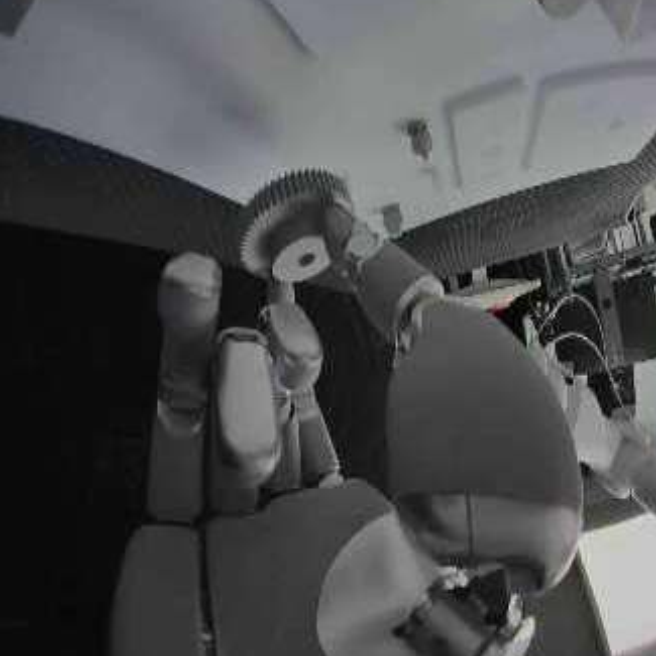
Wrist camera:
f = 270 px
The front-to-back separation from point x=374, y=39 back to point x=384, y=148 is 0.080 m.
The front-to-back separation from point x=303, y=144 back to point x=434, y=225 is 0.175 m.
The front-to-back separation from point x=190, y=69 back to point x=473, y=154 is 0.083 m.
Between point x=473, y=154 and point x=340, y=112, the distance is 0.112 m.
